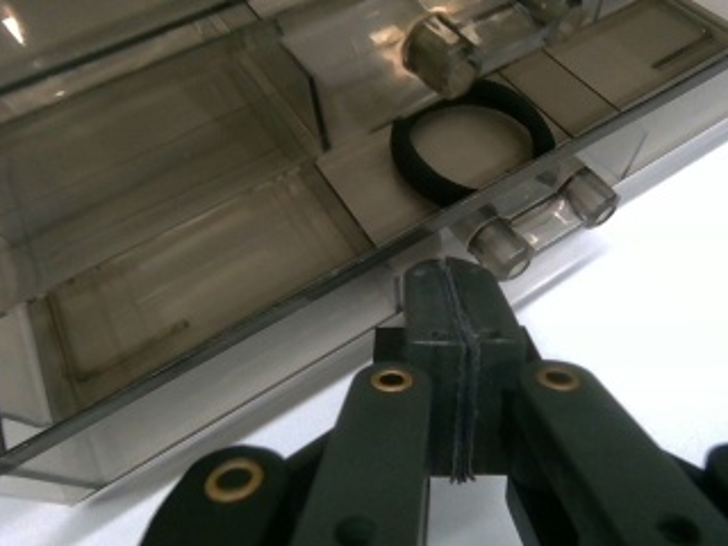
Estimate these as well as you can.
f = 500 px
(1) Tell me whether the box seen at (135, 228) is closer to the camera than the spot at pixel (713, 260).
(A) Yes
(B) No
Solution: (A) Yes
(2) Depth of the spot at pixel (240, 437) from the viewer?
(A) 18.0 centimeters
(B) 9.6 centimeters
Solution: (B) 9.6 centimeters
(3) What's the spatial distance between the box seen at (135, 228) and the spot at pixel (155, 497)?
(A) 5.6 centimeters
(B) 3.8 centimeters
(C) 8.1 centimeters
(D) 2.6 centimeters
Solution: (A) 5.6 centimeters
(4) i need the depth for the spot at pixel (290, 422)
(A) 6.5 centimeters
(B) 3.9 centimeters
(C) 10.6 centimeters
Solution: (C) 10.6 centimeters
(5) How far is the spot at pixel (155, 356) from me, looking through this camera?
(A) 11.8 centimeters
(B) 1.7 centimeters
(C) 3.3 centimeters
(D) 6.2 centimeters
Solution: (A) 11.8 centimeters
(6) please estimate depth for the spot at pixel (155, 497)
(A) 5.9 centimeters
(B) 10.3 centimeters
Solution: (B) 10.3 centimeters
(7) In the actual world, the spot at pixel (290, 422) is how far from the spot at pixel (155, 356)?
(A) 5.4 centimeters
(B) 3.7 centimeters
Solution: (B) 3.7 centimeters
(8) What's the camera depth reading for the spot at pixel (710, 219)?
(A) 20.9 centimeters
(B) 12.8 centimeters
(C) 34.1 centimeters
Solution: (B) 12.8 centimeters
